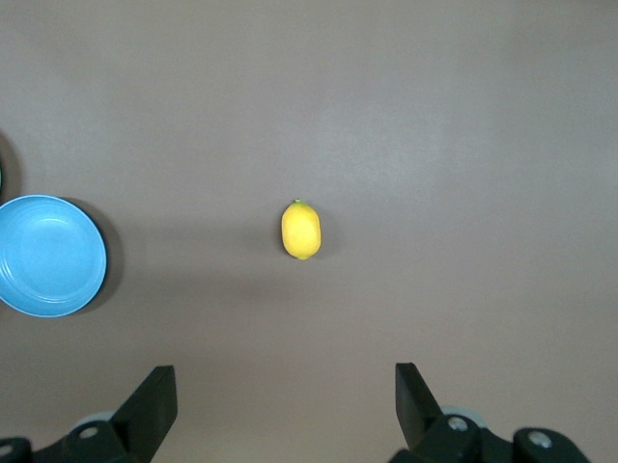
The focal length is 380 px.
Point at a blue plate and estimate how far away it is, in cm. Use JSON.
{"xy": [52, 248], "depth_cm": 60.1}
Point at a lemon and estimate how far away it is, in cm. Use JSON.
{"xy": [301, 233], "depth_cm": 54.8}
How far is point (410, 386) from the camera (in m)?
0.128
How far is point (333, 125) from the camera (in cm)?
58.9
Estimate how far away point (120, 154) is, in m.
0.592
